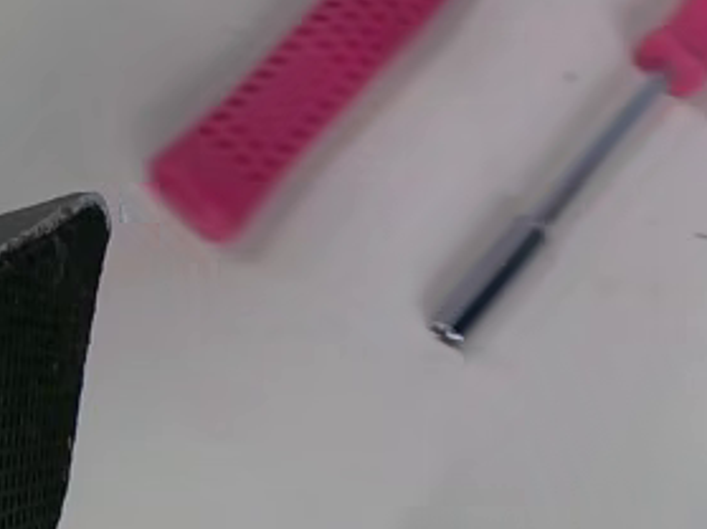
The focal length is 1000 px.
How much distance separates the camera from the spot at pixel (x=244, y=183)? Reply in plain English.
It's about 0.201 m away.
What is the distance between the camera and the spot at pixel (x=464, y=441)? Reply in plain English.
Roughly 0.208 m.
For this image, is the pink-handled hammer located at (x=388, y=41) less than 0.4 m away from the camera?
yes
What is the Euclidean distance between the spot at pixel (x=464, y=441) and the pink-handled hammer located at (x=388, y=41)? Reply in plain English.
Best guess: 0.086 m.
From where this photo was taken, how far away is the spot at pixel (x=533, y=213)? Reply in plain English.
Roughly 0.219 m from the viewpoint.
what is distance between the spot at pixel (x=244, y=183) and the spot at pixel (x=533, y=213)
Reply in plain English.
It's about 0.064 m.
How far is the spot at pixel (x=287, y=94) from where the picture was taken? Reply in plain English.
The depth is 0.207 m.
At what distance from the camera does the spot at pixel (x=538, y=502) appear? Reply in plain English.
That's 0.207 m.
